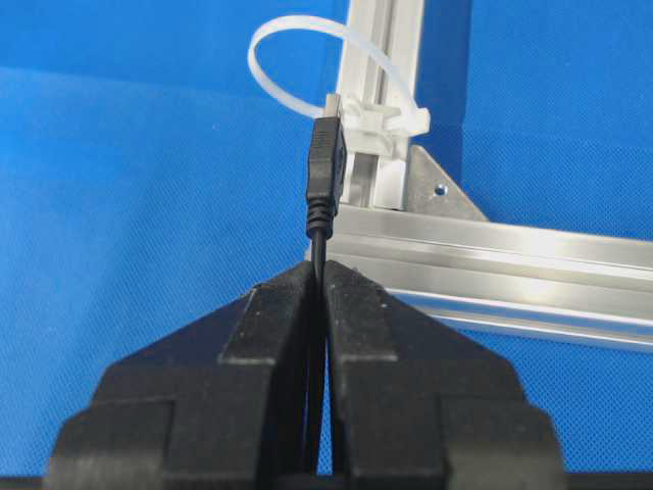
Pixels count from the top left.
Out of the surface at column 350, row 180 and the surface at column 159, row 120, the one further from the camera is the surface at column 159, row 120.
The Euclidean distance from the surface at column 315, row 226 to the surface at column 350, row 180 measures 7.8 cm.
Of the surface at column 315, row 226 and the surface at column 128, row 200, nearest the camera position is the surface at column 315, row 226.
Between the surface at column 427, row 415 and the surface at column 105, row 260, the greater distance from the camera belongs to the surface at column 105, row 260.
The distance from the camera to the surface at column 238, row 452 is 6.6 cm.
